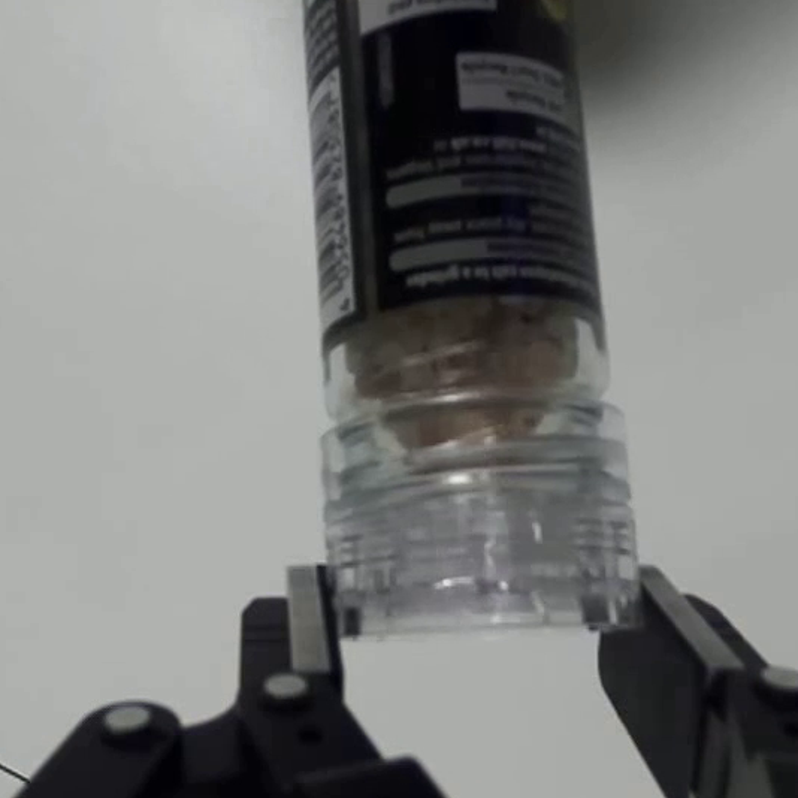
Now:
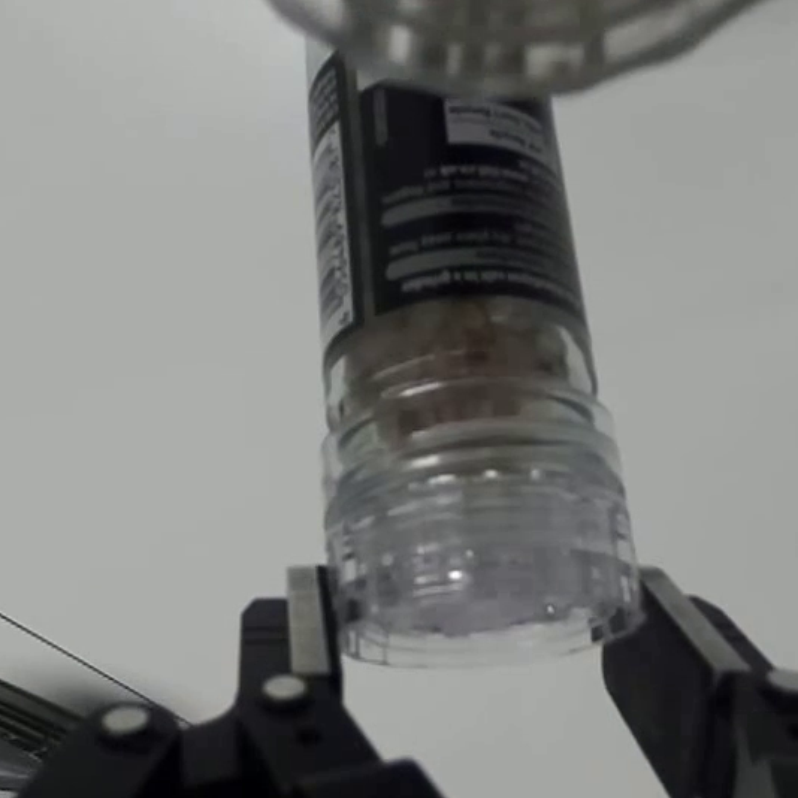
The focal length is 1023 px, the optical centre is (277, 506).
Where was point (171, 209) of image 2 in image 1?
[186, 227]
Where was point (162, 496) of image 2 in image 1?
[214, 611]
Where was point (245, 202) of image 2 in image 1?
[267, 203]
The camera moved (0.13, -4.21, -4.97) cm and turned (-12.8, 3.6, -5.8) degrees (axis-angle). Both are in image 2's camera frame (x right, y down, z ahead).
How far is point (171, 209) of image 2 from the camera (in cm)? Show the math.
Same point in image 1: (186, 227)
Lens distortion: small
With the camera's turn undone = (186, 227) rotated by (12.8, -3.6, 5.8) degrees = (153, -54)
Parallax in y = -54 - 209 = -263 px
Pixels from centre = -54 - 506 = -560 px
Depth = (focal length * move down - pixels from centre * move ahead) / parallax = (1023 * (-4.21) - (-560) * (-4.97)) / (-263) = (-4306.83 - 2783.2) / (-263) = -7090.03 / (-263) = 27.0 cm
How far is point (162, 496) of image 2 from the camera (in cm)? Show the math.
Same point in image 1: (214, 611)
Lens distortion: small
With the camera's turn undone = (214, 611) rotated by (12.8, -3.6, 5.8) degrees = (150, 371)
Parallax in y = 371 - 496 = -125 px
Pixels from centre = 371 - 506 = -135 px
Depth = (focal length * move down - pixels from centre * move ahead) / parallax = (1023 * (-4.21) - (-135) * (-4.97)) / (-125) = (-4306.83 - 670.95) / (-125) = -4977.78 / (-125) = 39.8 cm
